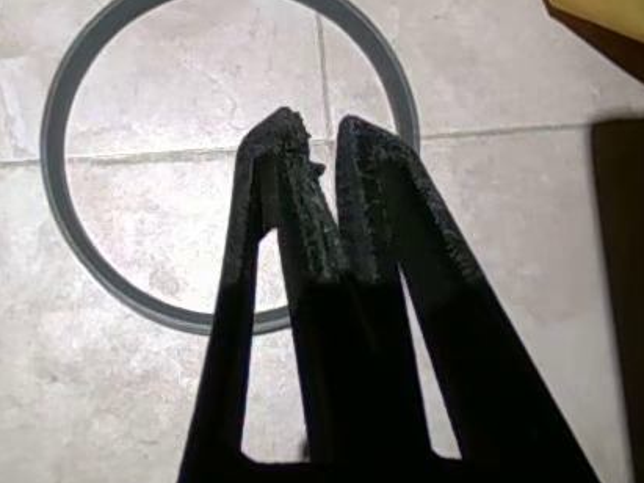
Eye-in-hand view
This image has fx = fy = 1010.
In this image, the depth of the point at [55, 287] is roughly 66.6cm.
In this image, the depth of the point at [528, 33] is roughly 72.1cm.
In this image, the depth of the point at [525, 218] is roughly 69.7cm.
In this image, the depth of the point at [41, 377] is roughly 65.7cm.
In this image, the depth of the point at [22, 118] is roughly 68.1cm.
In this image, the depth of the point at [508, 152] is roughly 70.5cm.
